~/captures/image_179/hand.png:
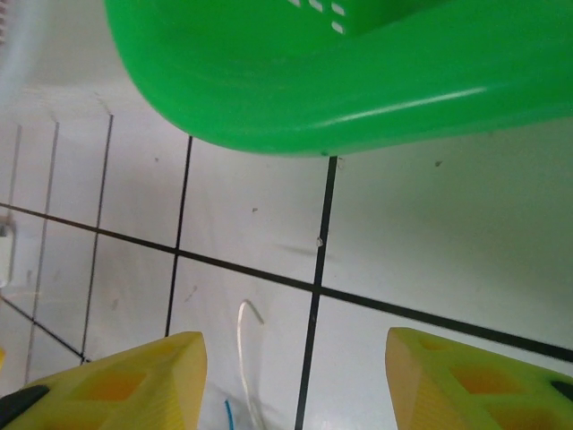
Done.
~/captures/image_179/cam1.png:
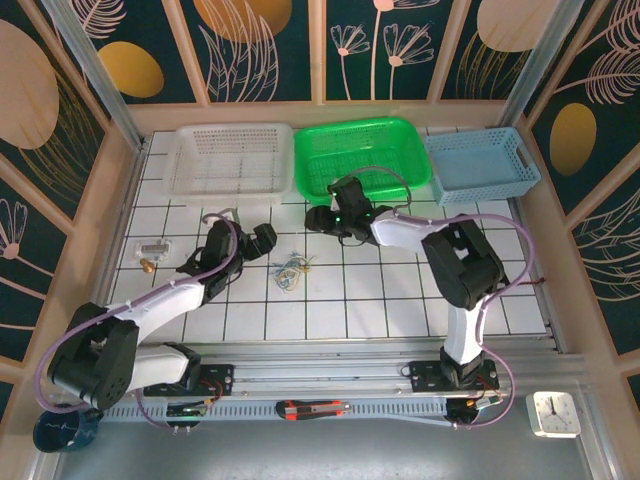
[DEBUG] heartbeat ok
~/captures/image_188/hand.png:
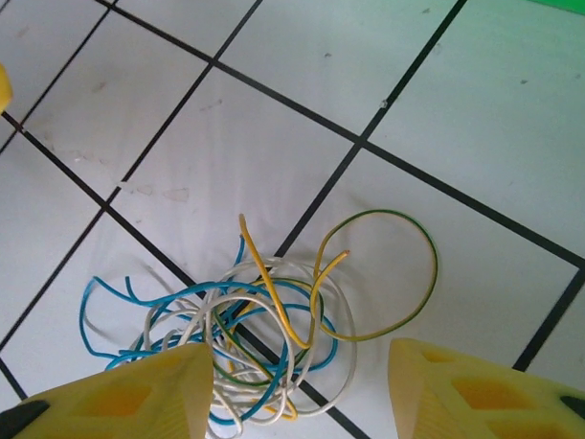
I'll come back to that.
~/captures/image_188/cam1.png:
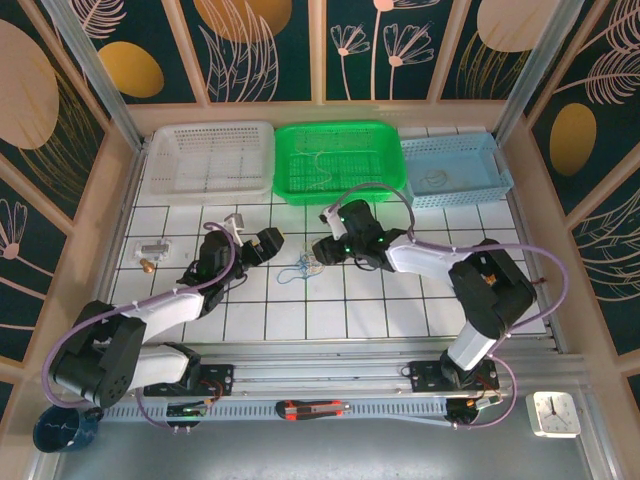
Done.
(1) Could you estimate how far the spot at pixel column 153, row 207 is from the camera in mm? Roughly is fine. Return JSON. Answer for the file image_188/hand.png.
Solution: {"answer_mm": 197}
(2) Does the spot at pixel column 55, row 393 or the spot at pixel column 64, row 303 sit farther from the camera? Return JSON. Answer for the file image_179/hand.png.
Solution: {"answer": "spot at pixel column 64, row 303"}
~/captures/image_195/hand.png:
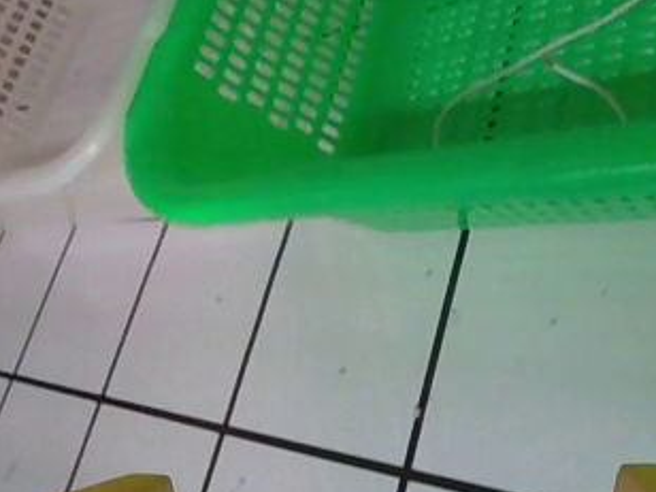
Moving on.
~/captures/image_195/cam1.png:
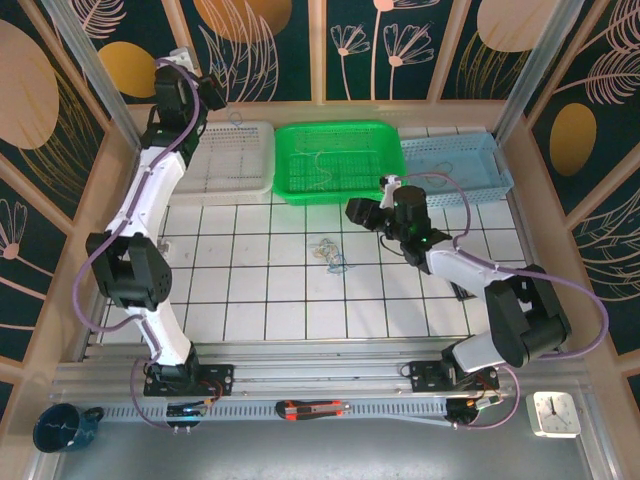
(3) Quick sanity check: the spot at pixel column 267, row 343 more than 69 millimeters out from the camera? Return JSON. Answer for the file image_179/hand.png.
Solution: {"answer": true}
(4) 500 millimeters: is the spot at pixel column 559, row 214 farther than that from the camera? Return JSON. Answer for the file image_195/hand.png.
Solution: {"answer": false}
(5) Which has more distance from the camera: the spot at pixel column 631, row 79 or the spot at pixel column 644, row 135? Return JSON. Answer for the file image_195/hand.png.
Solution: {"answer": "spot at pixel column 631, row 79"}
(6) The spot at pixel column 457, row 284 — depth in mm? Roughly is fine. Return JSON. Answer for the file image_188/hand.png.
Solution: {"answer_mm": 147}
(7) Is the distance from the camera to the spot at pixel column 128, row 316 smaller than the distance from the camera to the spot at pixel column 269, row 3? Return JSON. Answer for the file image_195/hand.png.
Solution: {"answer": false}
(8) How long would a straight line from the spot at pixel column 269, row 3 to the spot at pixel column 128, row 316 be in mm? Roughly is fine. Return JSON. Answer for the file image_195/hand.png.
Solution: {"answer_mm": 186}
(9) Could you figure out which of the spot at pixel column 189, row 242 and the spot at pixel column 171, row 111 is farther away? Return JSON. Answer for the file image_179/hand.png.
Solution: {"answer": "spot at pixel column 189, row 242"}
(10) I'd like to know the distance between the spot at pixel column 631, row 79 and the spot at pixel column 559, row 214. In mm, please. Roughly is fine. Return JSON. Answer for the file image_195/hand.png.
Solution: {"answer_mm": 58}
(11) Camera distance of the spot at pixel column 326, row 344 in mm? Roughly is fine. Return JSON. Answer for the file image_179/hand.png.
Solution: {"answer_mm": 152}
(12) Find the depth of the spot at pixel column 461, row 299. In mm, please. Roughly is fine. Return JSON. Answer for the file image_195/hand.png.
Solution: {"answer_mm": 298}
